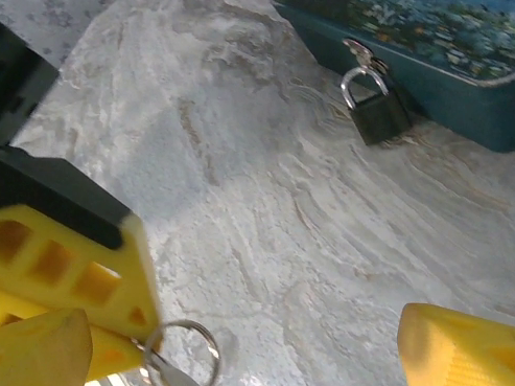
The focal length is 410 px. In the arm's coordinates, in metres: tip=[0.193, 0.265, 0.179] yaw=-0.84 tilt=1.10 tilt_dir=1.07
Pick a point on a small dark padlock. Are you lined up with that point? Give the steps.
Small dark padlock: at (379, 116)
Spot straight below the gripper: (417, 374)
Offset right in the picture ≈ 0.014 m (measured in the arm's xy plane; from this camera angle, the point appears left of the landing spot)
Offset up in the picture ≈ 0.145 m
Picture right, in the arm's axes = (cos(yaw), sin(yaw)) = (cos(-0.84), sin(-0.84)) = (0.667, -0.745)
Picture up, in the arm's axes = (-sin(yaw), cos(yaw)) = (0.745, 0.667)
Move = offset right · picture right + offset up · picture up = 0.014 · (0.667, -0.745) + 0.145 · (0.745, 0.667) = (0.117, 0.086) m
New position = tip + move = (0.193, 0.265) + (0.117, 0.086) = (0.310, 0.351) m
Distance to move = √(0.117² + 0.086²) = 0.145 m
Lined up (within 0.02 m)? 0.145 ≥ 0.02, so no
